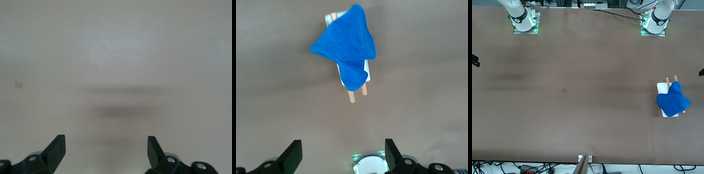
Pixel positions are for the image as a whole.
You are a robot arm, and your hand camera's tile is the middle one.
(1) Distance the end effector must still advance to draw level with the towel at pixel 345,47 (inches)?
Solution: 6.9 in
(2) Check the distance from my fingertips to the rack at pixel 351,96. (Unit: inches)
Solution: 9.7 in
